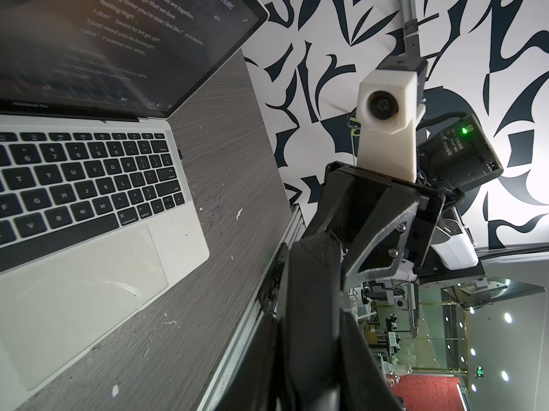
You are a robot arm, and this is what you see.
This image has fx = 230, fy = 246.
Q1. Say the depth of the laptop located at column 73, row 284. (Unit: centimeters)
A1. 25 centimeters or so.

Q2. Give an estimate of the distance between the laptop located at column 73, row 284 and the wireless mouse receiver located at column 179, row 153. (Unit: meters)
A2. Just about 0.21 meters.

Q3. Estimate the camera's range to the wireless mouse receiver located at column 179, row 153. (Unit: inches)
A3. Looks like 15 inches.

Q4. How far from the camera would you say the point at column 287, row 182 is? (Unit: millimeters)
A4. Roughly 861 millimeters from the viewpoint.

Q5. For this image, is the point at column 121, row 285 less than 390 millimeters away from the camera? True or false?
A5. true

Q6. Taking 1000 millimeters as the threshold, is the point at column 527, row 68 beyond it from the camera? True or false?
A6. false

